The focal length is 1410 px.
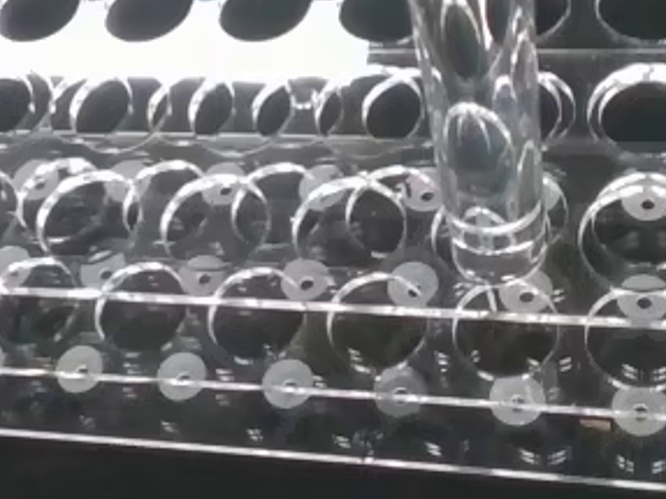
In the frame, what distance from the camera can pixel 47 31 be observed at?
0.926ft

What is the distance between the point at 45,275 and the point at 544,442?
4.23 inches

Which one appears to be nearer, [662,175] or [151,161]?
[662,175]

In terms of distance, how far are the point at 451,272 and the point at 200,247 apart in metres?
0.053

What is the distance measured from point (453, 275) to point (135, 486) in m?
0.082

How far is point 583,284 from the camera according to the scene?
267 millimetres

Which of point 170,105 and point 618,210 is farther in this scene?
point 170,105

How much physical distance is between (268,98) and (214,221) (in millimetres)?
30

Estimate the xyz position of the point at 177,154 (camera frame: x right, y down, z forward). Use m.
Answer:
(-0.033, -0.020, 0.298)

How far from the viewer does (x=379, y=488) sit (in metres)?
0.290

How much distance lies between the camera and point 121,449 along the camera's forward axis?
0.302 meters

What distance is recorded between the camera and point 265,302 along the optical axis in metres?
0.281

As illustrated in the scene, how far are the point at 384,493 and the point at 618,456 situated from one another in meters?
0.046

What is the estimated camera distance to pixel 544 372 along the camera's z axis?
282 millimetres

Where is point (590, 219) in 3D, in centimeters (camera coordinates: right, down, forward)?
(4.8, -0.6, 26.9)

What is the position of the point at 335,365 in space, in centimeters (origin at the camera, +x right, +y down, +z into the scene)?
(0.0, 2.4, 29.2)

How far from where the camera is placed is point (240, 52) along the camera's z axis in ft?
0.894

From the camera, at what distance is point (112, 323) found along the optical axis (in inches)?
12.18

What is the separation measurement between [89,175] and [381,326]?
69 mm

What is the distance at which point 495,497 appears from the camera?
28.5 cm

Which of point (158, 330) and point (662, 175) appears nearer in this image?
point (662, 175)
